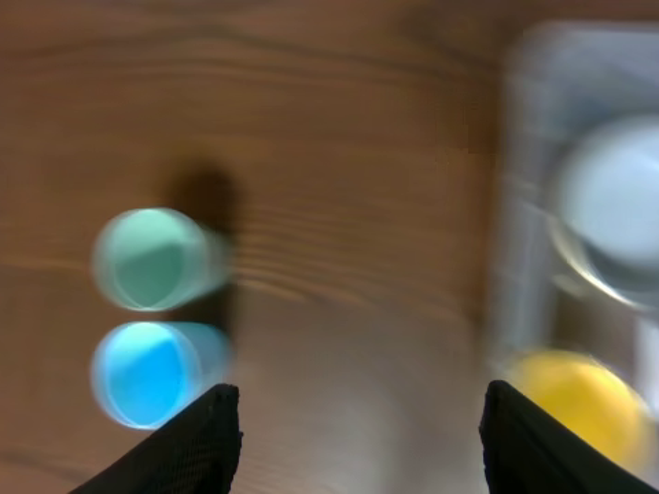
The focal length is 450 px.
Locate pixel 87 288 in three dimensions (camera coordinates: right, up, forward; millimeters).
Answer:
(-234, -41, 442)

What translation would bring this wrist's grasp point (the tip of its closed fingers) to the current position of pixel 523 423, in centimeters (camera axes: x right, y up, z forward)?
(2.7, 0.6, -2.7)

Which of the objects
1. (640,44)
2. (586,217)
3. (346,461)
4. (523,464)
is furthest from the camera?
(346,461)

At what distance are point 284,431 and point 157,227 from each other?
0.673 ft

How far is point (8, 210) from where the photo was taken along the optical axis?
467mm

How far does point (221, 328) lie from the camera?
41.1cm

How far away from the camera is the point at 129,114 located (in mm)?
445

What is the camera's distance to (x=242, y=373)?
40.4 centimetres

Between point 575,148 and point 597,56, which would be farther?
point 575,148

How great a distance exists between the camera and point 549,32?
36.8 centimetres

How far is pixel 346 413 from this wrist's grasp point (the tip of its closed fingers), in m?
0.308

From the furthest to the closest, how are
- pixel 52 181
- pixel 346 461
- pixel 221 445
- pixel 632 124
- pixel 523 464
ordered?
pixel 52 181, pixel 346 461, pixel 632 124, pixel 221 445, pixel 523 464

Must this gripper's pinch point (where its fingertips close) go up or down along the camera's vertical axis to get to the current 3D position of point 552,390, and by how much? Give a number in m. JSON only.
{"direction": "down", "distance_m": 0.054}

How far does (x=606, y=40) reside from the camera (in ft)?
0.757

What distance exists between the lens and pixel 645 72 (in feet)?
0.812

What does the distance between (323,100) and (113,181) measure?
220 mm

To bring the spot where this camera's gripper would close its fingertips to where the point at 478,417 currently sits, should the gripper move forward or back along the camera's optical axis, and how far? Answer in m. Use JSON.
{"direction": "back", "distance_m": 0.021}

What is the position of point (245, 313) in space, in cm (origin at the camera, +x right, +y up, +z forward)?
(-7.6, -6.0, 40.7)

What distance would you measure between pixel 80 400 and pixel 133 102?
293mm

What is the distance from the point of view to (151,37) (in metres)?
0.446

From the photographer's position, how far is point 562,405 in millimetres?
262

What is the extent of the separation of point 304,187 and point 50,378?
311 mm

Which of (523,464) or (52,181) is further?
(52,181)

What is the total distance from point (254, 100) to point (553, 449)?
40.8 centimetres

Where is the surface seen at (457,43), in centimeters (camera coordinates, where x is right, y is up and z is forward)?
(11.3, 17.8, 38.3)

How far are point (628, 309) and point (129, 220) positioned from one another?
15.42 inches
